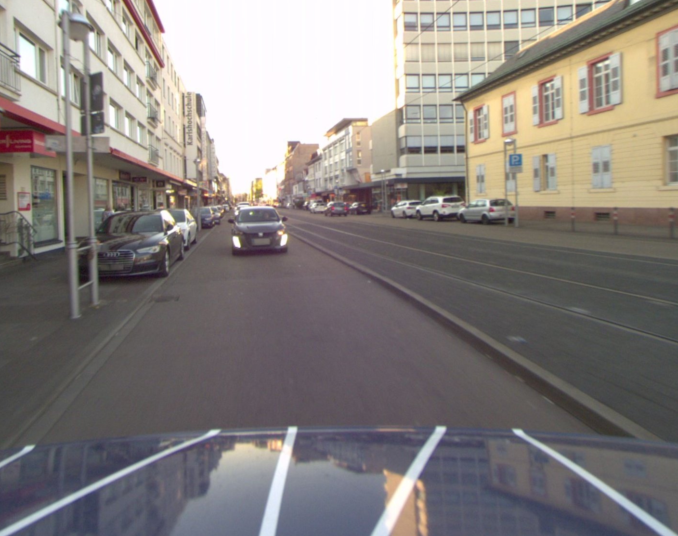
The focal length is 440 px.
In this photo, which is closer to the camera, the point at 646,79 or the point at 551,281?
the point at 551,281

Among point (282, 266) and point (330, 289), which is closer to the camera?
point (330, 289)

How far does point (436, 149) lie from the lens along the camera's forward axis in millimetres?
50458

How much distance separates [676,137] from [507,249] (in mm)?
10947

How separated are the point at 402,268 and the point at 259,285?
3.34m

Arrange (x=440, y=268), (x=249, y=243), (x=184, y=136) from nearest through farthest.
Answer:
(x=440, y=268)
(x=249, y=243)
(x=184, y=136)

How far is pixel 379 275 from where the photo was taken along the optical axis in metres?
9.22

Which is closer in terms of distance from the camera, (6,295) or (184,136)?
(6,295)

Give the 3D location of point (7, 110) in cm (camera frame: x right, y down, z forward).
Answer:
(-622, -292, 728)

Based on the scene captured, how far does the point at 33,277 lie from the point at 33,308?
346 cm

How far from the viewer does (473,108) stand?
32021 millimetres

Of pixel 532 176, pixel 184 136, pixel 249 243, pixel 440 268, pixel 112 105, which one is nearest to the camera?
pixel 440 268

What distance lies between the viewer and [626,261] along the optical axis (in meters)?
10.6

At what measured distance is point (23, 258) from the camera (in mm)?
11238

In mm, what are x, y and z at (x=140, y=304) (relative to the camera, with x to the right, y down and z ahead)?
(-3405, 604, 7269)

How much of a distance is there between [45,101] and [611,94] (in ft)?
86.1

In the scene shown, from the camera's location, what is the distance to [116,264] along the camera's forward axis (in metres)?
8.09

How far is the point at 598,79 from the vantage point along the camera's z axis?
21695 mm

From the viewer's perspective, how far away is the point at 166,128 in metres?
35.1

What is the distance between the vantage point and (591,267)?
9.89m

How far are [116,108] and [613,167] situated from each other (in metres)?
24.2

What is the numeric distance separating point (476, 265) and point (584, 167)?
16.2m

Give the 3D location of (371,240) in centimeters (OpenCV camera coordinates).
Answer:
(112, -112, 1696)
